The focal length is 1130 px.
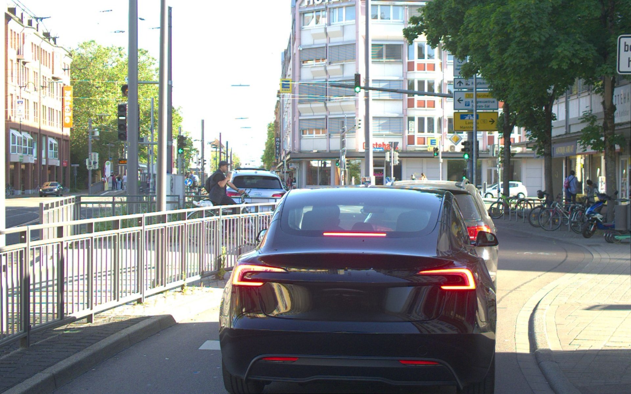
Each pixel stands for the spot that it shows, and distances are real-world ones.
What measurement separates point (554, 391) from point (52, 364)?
12.1 feet

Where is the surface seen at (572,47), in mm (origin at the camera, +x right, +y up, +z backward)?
(6274, 3502, -27273)

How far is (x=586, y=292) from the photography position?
14.7 meters

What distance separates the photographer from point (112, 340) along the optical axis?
955 centimetres

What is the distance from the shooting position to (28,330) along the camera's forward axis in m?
8.85

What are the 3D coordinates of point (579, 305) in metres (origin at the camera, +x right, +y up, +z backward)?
(3.13, -1.32, -13.25)

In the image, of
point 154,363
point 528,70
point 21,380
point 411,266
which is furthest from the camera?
point 528,70

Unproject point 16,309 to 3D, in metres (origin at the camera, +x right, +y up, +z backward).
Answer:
(-2.25, -0.88, -8.52)

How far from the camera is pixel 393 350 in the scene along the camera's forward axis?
6.80 metres

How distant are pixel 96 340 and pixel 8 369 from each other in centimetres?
144

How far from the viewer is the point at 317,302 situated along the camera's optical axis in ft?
22.5

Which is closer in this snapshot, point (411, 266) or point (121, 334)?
point (411, 266)

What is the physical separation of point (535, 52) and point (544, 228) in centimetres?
796

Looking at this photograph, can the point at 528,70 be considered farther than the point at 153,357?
Yes

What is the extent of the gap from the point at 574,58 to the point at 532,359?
752 inches

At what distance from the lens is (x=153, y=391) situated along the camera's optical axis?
803 cm

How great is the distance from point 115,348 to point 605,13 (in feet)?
70.0

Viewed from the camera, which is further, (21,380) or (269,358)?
(21,380)

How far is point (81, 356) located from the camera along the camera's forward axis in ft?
28.6

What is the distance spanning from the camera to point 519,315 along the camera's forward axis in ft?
40.9

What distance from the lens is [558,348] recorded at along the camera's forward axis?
998 cm

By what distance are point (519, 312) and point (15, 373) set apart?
6548 millimetres

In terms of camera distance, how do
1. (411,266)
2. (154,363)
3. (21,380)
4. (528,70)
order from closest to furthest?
1. (411,266)
2. (21,380)
3. (154,363)
4. (528,70)
